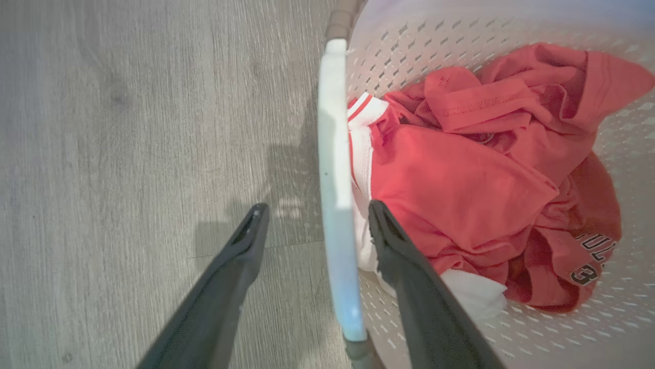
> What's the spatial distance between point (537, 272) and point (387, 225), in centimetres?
19.0
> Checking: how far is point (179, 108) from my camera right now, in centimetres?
24.6
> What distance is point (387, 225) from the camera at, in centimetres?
8.6
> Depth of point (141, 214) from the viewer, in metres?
0.234
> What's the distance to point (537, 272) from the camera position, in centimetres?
19.3
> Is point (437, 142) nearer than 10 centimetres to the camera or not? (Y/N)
N
